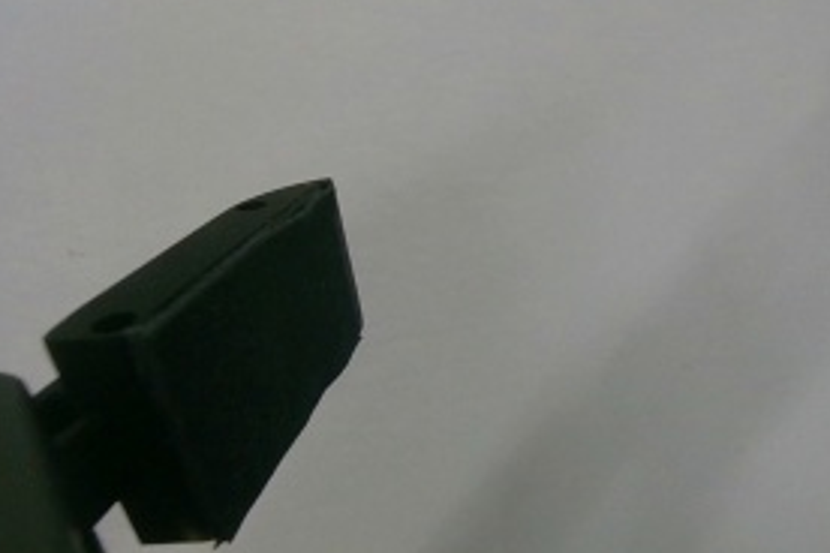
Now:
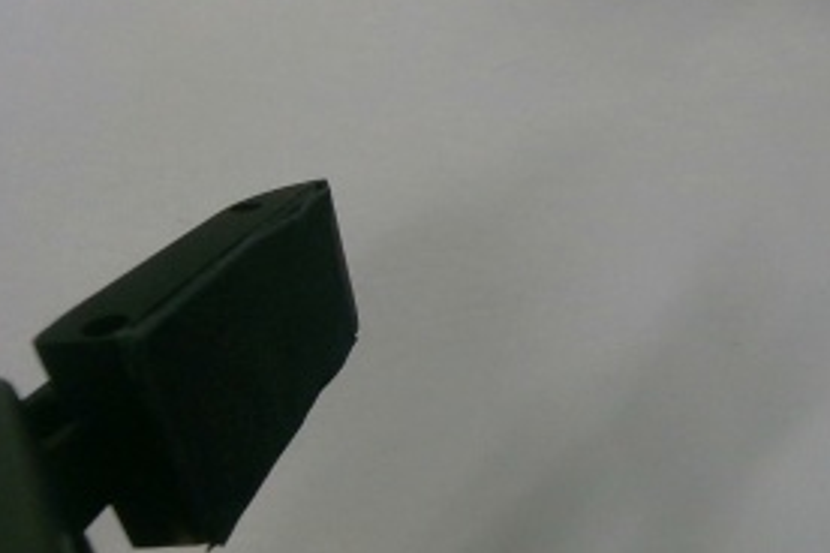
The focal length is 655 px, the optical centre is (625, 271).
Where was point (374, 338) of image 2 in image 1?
hidden
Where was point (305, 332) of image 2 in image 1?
on the gripper
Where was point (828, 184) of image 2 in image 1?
[804, 177]
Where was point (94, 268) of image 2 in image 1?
out of view
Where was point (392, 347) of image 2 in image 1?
hidden
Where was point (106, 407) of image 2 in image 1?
on the gripper
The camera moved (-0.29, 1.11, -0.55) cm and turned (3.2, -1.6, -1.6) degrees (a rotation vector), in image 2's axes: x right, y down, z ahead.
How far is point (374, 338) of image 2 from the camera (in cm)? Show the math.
Same point in image 1: hidden, so can't triangulate
Depth ≈ 17.4 cm
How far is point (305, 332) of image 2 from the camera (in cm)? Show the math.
Same point in image 1: it moves with the camera, so can't triangulate
Depth ≈ 8.1 cm
